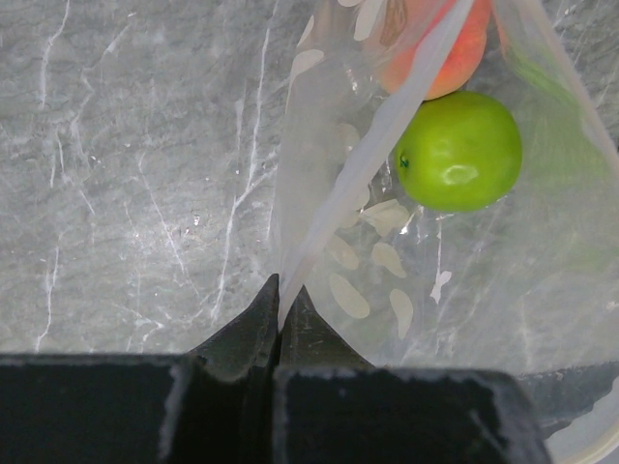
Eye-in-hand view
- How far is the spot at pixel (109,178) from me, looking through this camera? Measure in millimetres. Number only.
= 302
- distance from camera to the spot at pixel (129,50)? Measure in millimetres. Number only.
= 270
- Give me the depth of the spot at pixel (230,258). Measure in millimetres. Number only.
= 338
